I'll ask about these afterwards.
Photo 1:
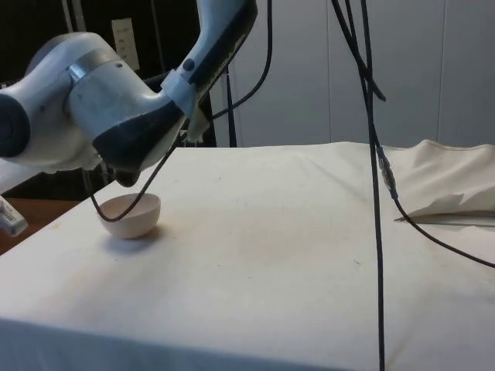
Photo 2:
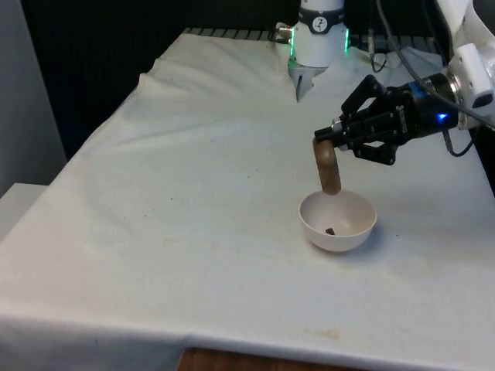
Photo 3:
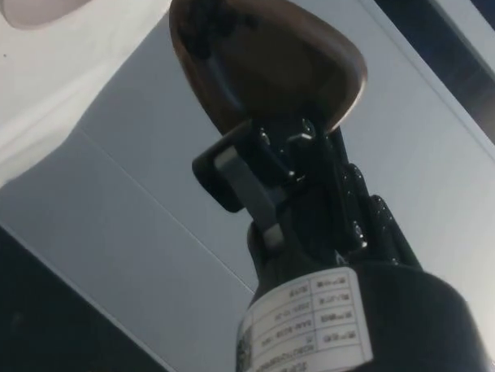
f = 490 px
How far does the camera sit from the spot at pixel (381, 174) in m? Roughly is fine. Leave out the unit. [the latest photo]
1.3
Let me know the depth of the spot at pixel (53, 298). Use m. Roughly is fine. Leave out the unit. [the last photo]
1.4
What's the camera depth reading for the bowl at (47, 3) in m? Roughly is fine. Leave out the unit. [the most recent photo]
0.2
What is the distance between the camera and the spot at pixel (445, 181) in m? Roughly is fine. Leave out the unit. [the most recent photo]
1.2
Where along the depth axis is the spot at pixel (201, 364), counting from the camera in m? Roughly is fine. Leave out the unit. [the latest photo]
1.5
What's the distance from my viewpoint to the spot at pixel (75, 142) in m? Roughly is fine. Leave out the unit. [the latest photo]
1.4
